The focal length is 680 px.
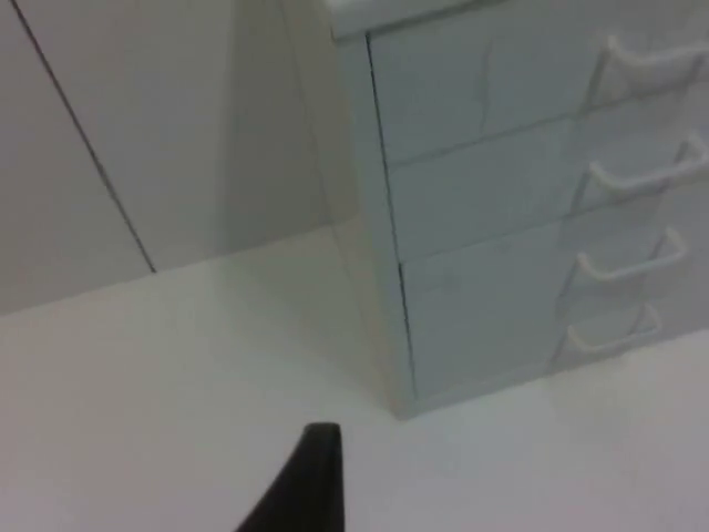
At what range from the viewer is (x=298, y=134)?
0.653 metres

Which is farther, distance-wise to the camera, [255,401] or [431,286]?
[255,401]

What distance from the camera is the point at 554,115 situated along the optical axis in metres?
0.380

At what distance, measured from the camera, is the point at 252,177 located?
0.674 metres

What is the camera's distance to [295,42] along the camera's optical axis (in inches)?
20.87

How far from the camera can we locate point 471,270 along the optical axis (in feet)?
1.491

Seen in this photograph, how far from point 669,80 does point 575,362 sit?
25.8 cm

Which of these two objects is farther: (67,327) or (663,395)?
(67,327)

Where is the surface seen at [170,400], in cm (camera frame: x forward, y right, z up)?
(60.7, -16.8, -10.9)

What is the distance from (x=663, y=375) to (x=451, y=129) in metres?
0.317

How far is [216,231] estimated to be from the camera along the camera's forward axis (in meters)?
0.709

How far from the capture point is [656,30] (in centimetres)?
35.6

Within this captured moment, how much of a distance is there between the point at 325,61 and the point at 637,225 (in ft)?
0.785

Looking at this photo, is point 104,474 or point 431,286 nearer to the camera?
point 431,286

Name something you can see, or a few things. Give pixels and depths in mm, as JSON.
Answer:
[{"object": "cabinet", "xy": [486, 222], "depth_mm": 426}, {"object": "handles", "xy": [643, 182], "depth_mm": 430}]

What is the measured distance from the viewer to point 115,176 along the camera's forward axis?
2.087 feet

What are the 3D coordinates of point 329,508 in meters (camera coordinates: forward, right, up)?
(0.091, -0.004, -0.031)

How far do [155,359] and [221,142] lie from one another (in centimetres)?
21.4
